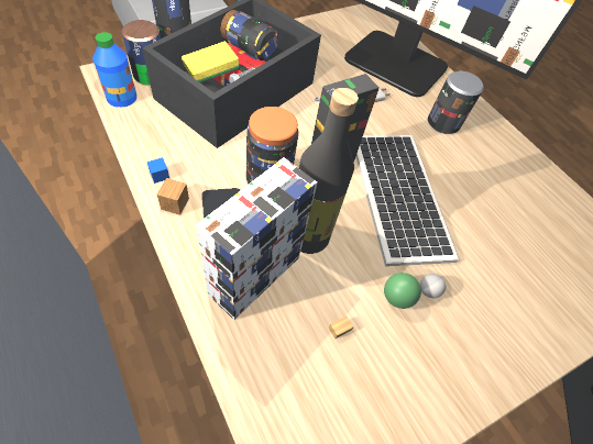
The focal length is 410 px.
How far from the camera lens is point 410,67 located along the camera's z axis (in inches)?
40.26

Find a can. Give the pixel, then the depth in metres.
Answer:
[134, 42], 0.813 metres

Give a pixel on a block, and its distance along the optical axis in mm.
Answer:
(340, 326), 620 mm

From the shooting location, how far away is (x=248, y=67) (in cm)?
85.3

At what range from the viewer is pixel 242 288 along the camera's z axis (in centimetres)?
55.9

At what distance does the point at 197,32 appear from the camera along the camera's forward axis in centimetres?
84.8

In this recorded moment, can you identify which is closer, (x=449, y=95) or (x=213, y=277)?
(x=213, y=277)

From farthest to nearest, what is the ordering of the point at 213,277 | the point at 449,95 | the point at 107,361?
the point at 107,361, the point at 449,95, the point at 213,277

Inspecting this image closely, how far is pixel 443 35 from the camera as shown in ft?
3.04

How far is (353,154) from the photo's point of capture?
0.81 metres

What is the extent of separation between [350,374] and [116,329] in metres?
1.05

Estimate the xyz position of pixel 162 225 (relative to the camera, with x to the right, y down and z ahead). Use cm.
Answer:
(-23.4, 0.7, 70.3)

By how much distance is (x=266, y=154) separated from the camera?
671 mm

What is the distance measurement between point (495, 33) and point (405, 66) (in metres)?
0.21

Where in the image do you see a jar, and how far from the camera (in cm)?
[249, 34], 83.1 cm

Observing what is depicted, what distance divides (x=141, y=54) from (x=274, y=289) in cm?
56.1

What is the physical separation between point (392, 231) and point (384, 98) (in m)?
0.37

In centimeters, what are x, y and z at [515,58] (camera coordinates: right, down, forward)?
(44.8, -33.4, 87.4)

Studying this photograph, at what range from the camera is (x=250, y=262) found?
51.8 centimetres

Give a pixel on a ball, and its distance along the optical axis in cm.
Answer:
[403,290], 62.7 cm
